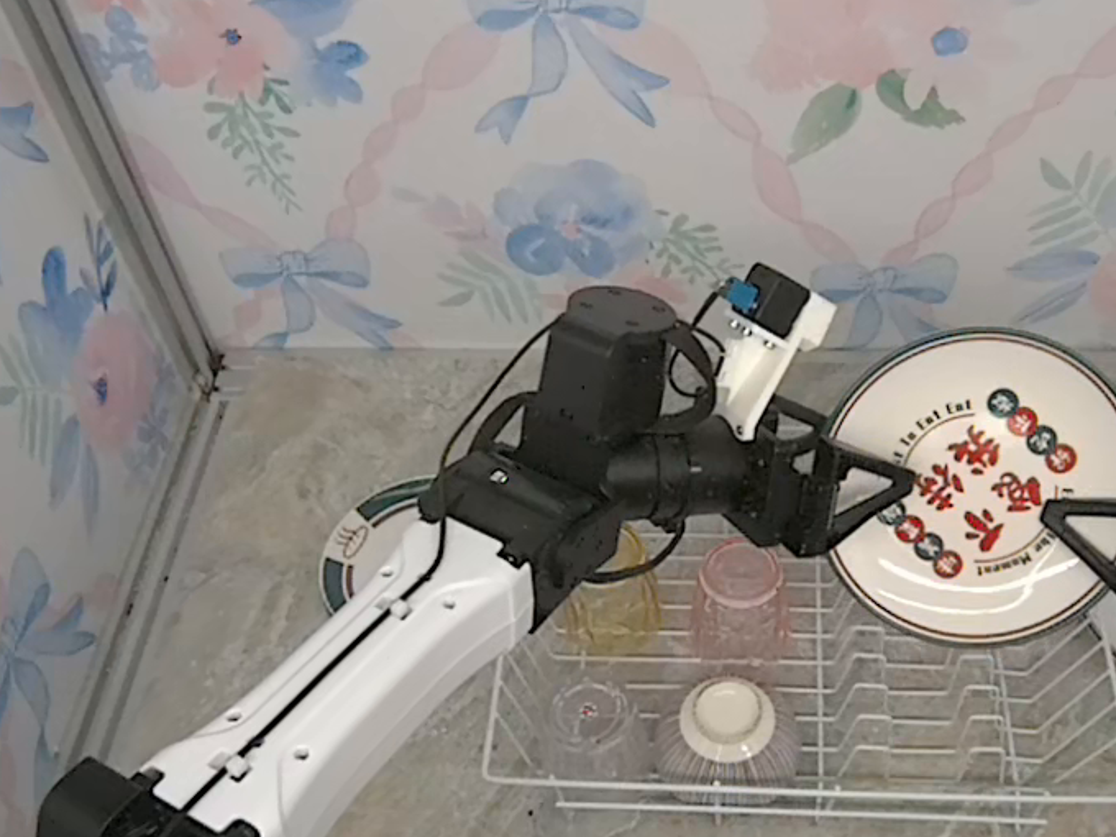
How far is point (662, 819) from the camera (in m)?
0.926
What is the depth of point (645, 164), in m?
1.095
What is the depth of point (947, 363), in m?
0.712
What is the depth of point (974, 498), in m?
0.751
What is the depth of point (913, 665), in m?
1.010
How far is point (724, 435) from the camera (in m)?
0.682
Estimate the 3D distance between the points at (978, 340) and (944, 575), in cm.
15.0
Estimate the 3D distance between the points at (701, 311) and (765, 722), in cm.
35.5
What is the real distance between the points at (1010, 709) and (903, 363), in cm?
37.1
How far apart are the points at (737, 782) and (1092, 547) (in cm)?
31.0
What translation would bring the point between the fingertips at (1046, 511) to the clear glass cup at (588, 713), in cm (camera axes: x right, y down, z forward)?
-29.3, 14.4, 10.8
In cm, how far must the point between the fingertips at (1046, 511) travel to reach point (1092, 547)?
3.5
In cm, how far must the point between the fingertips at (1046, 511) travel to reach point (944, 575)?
7.4
